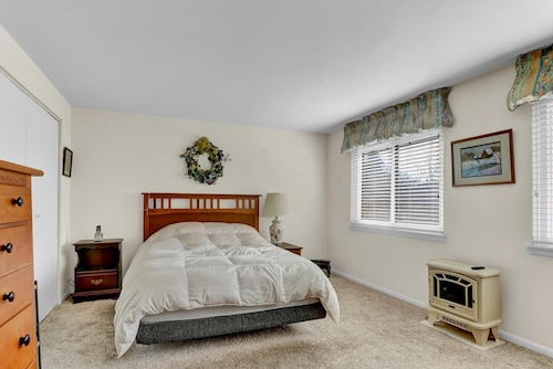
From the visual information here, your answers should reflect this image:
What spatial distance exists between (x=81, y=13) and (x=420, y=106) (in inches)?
125

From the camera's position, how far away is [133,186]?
4054mm

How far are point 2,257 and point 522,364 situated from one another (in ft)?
10.3

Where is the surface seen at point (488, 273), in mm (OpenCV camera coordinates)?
(1737, 735, 2570)

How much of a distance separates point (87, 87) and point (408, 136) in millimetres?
3587

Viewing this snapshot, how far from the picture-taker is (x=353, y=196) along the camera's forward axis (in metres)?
4.66

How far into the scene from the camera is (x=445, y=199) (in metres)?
3.23

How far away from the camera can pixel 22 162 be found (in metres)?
2.48

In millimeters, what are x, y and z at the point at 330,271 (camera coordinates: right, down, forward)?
(845, 1386, 4894)

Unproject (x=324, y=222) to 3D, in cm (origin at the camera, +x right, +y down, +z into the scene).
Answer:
(81, 65, 524)

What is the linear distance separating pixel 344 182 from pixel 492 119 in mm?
2292

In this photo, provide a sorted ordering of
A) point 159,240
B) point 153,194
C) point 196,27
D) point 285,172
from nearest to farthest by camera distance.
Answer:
point 196,27
point 159,240
point 153,194
point 285,172

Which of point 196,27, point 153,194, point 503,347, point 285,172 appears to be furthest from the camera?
point 285,172

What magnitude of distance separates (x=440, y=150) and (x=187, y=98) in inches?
111

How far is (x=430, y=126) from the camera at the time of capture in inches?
129

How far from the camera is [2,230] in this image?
100 centimetres

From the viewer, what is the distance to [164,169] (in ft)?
13.8

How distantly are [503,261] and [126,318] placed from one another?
3056 mm

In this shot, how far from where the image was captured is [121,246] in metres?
3.71

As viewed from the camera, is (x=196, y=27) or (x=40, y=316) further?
(x=40, y=316)

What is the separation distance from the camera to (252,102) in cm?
366

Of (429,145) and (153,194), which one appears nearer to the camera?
(429,145)
